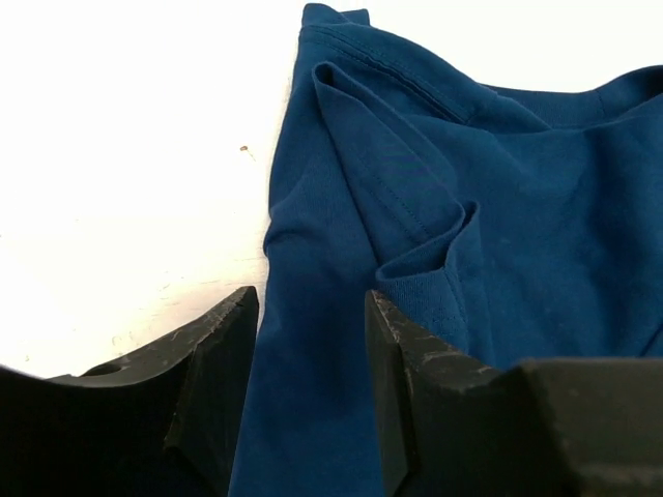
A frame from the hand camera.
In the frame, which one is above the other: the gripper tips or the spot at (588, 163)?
the spot at (588, 163)
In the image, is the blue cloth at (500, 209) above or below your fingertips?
above
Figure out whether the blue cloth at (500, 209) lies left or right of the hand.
right
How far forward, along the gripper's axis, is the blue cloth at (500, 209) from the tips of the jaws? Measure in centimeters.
5.0 centimeters
